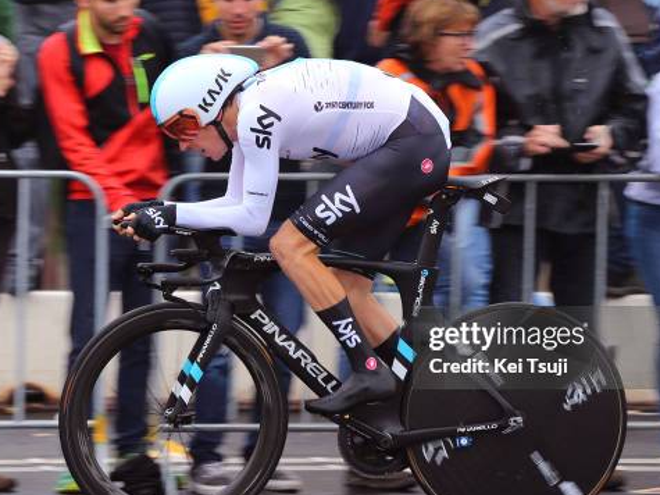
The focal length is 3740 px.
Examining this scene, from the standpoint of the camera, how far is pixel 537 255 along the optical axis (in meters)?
14.9

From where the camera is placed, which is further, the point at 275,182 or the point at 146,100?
the point at 146,100

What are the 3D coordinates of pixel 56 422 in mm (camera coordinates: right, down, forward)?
(-1048, 668, 14313)

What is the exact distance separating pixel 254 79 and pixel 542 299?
113 inches

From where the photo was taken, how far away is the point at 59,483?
14.5 metres

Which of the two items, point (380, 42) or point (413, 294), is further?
point (380, 42)

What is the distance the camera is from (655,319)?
49.1 ft

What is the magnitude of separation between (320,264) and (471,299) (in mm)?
2399

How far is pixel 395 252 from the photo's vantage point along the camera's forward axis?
14.3m

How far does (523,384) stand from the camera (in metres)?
12.8

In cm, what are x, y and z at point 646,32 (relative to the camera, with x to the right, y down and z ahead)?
(166, -113, 1961)

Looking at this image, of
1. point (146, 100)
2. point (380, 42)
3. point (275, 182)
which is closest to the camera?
point (275, 182)

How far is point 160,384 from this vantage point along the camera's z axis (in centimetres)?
1286

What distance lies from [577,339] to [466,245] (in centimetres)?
183

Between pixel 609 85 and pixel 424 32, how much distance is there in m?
0.79

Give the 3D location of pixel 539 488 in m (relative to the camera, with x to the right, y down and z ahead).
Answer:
(0.72, 0.83, 12.84)

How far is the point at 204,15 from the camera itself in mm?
18206

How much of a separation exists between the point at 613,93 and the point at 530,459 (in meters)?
2.65

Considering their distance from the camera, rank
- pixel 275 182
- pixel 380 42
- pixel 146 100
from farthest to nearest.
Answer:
pixel 380 42 → pixel 146 100 → pixel 275 182

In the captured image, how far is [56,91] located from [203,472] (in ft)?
6.93

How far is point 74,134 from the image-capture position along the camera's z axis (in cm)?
1442

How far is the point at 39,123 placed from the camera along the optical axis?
14.7 metres

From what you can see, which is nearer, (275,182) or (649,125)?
(275,182)
